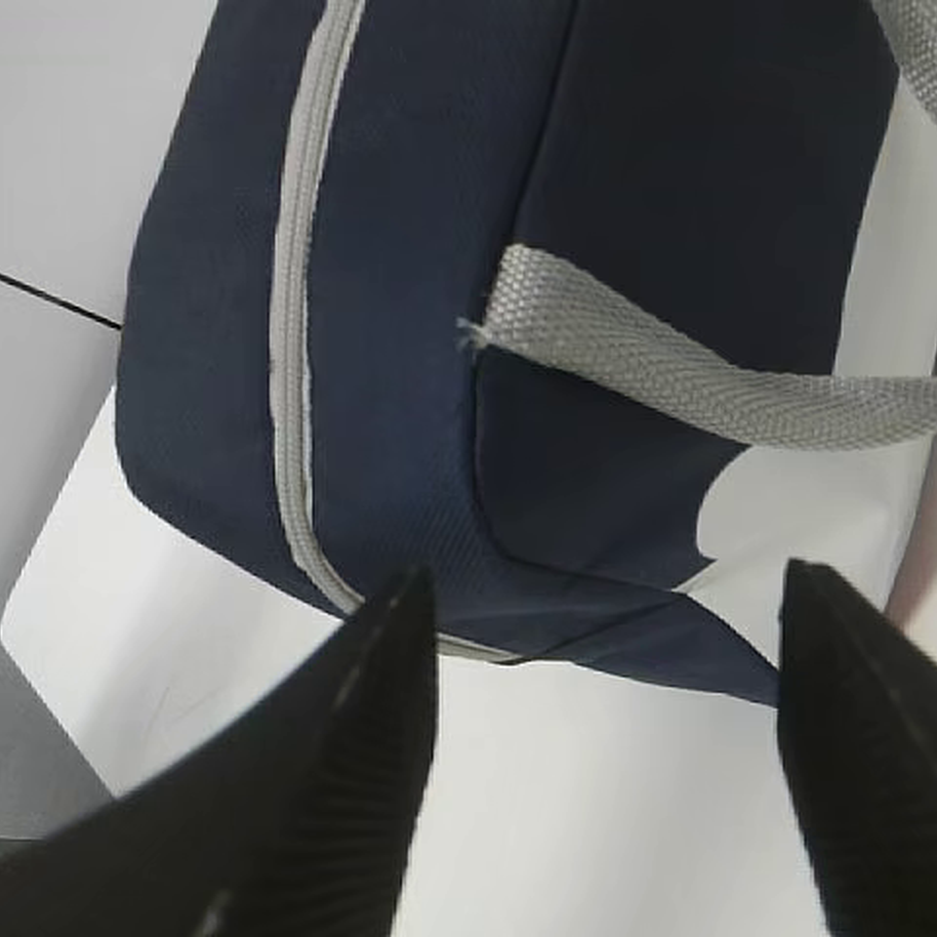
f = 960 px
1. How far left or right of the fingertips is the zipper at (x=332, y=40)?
About 0.053 metres left.
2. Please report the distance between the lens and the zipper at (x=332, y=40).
It's roughly 0.196 metres from the lens.
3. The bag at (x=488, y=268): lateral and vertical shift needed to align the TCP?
The offset is 0.018 metres left and 0.033 metres up.
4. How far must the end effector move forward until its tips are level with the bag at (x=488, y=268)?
Approx. 0.054 metres.
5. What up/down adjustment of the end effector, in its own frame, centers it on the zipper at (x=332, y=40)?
Go 0.065 metres up.
